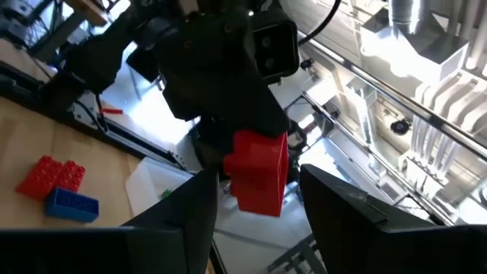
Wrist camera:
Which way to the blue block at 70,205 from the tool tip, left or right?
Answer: left
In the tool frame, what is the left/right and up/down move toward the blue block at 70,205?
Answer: 248 mm to the left / 156 mm down
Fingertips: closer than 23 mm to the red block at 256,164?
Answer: yes
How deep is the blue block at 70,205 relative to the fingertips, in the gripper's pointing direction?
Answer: 188 mm
